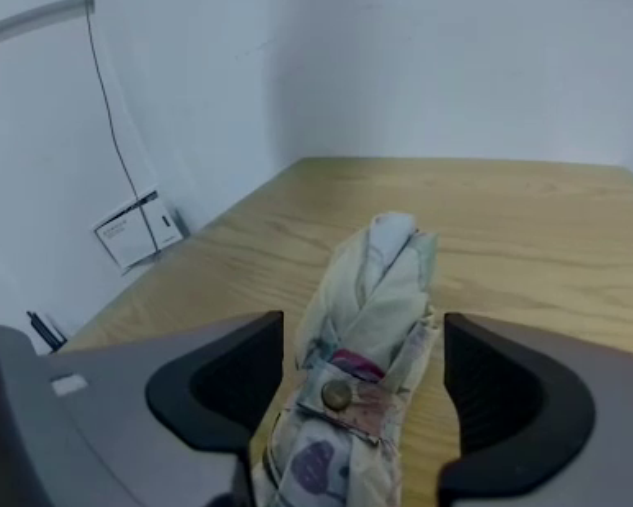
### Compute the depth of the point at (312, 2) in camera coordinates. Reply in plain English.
The point at (312, 2) appears at a camera distance of 277 millimetres.

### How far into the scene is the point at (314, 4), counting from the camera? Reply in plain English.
The distance from the camera to the point at (314, 4) comes out to 278 millimetres.

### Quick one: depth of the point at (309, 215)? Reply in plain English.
From the viewpoint of this photo, the point at (309, 215) is 345 millimetres away.

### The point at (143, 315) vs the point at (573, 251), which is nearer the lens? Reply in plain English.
Between the point at (143, 315) and the point at (573, 251), the lens is nearest to the point at (573, 251).

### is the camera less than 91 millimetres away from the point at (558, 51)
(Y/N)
N

